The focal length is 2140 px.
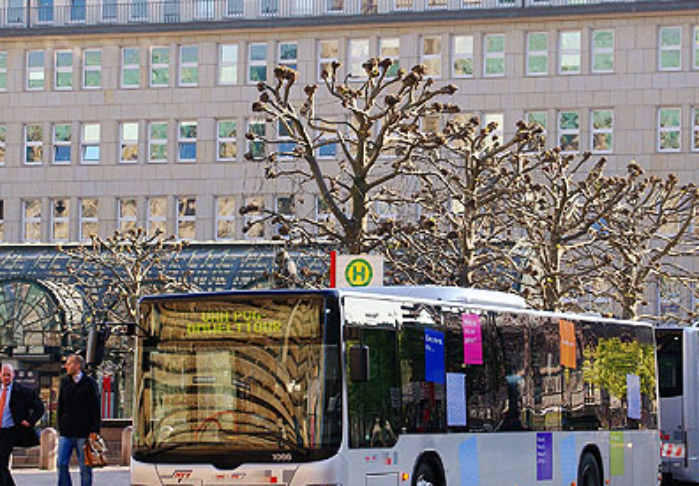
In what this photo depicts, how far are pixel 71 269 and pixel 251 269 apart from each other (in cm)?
567

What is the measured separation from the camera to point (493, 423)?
2402cm

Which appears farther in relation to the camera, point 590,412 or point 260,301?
point 590,412

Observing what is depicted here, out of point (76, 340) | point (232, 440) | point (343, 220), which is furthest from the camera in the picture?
point (76, 340)

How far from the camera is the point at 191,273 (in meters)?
67.0

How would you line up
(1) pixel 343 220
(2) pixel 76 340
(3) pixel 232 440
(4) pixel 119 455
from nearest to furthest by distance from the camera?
(3) pixel 232 440 → (1) pixel 343 220 → (4) pixel 119 455 → (2) pixel 76 340

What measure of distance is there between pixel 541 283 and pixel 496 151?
4437mm

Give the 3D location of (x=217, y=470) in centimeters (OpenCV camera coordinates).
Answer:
(-128, 221, 2076)

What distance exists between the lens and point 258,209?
1456 inches

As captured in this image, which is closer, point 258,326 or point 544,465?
point 258,326

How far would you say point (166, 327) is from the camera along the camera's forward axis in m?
21.4

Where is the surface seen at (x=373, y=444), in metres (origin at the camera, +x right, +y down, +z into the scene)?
(0.24, 1.99, 21.19)

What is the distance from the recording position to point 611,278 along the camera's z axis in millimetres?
49447

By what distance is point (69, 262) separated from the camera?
67.8m

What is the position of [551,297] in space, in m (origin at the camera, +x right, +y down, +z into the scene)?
(3.91, 1.06, 41.60)

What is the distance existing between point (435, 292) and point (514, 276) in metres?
25.0

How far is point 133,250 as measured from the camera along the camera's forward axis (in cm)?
6458

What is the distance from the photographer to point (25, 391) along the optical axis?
24.6 m

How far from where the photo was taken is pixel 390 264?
42.2m

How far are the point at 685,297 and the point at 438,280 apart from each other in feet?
115

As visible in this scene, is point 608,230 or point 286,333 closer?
point 286,333

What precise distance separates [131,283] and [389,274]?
66.9 ft

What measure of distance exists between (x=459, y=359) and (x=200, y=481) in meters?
3.85
